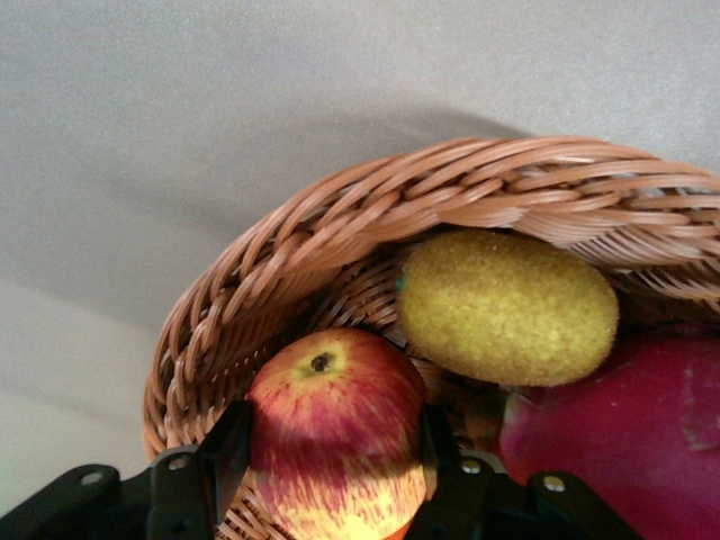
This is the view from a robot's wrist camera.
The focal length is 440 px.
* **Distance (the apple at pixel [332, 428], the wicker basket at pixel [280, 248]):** 5.8 cm
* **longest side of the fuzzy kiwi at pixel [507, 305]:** 6.3 cm
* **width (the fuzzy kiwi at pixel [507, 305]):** 4.3 cm
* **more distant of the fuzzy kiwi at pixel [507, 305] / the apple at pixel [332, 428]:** the apple
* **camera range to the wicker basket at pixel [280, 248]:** 11.9 cm
